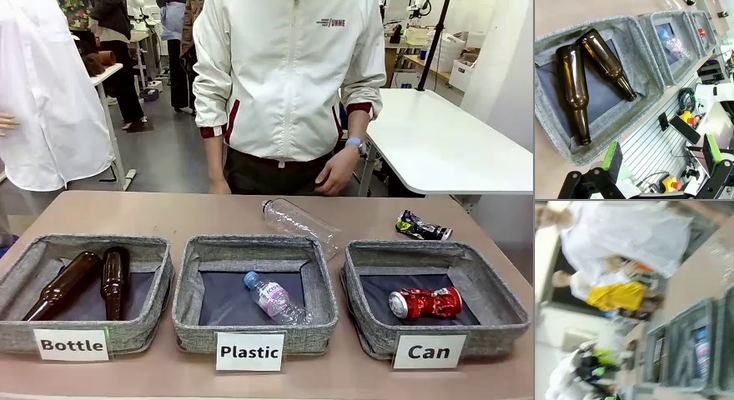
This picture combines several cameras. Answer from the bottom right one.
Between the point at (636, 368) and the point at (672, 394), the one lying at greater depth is the point at (636, 368).
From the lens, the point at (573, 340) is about 5.69 metres away.
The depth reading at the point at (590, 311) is 5.95 metres.
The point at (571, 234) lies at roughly 1.57 metres from the camera.
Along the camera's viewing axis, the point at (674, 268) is 1.60 metres out.
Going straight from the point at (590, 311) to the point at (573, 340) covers 0.71 metres.
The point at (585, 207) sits 1.51 metres from the camera.
